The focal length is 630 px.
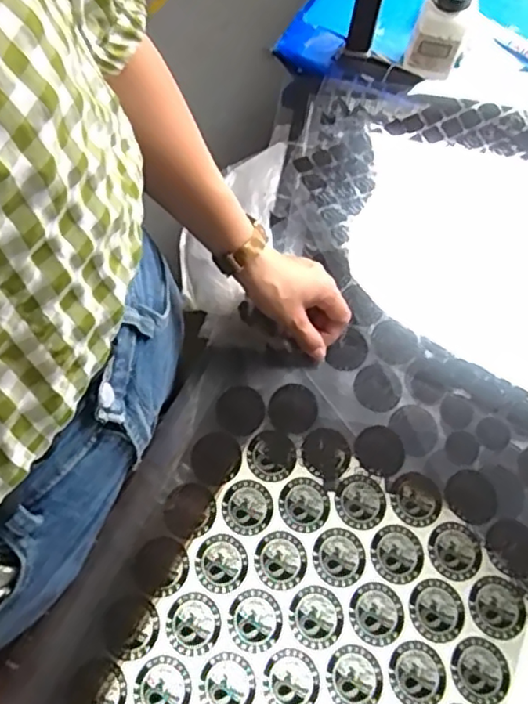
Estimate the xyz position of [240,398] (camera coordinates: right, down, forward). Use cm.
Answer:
(-2.1, 3.7, 56.9)

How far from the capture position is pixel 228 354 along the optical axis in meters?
0.583

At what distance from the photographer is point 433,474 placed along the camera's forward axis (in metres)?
0.556

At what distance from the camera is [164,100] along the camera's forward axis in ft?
1.362

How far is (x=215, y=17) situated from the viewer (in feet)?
6.144

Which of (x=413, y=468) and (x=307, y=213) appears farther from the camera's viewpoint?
(x=307, y=213)

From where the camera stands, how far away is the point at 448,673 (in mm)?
510

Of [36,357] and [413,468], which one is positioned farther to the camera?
[413,468]

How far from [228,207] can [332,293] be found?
13.3 cm

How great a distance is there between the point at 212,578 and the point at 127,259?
30.9 centimetres

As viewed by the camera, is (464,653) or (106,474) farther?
(464,653)

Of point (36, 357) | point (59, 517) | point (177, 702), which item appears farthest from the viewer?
point (177, 702)

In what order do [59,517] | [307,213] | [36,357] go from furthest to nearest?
1. [307,213]
2. [59,517]
3. [36,357]

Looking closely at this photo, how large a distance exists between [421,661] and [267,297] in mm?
293

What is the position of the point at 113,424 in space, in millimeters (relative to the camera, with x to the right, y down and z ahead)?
(-97, 43, 411)

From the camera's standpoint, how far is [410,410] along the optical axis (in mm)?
570

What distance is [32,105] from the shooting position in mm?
199

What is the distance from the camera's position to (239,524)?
0.535 m

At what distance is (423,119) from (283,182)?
0.173 metres

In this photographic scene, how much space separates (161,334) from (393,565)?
25.9 centimetres

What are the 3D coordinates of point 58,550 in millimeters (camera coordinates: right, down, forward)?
(-137, 127, 438)

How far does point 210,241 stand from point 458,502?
29.7 centimetres

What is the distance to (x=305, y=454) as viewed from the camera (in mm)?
557
